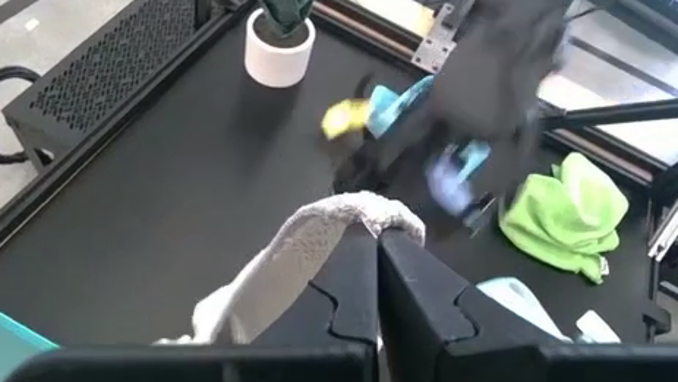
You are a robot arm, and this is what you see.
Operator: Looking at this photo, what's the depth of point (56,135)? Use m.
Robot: approx. 0.88 meters
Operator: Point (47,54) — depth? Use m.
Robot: approx. 1.66 meters
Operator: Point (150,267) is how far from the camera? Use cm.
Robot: approx. 53 centimeters
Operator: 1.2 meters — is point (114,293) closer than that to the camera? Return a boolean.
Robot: true
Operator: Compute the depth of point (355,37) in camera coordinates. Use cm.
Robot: approx. 79 centimeters
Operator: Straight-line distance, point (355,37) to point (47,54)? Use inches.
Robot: approx. 55 inches
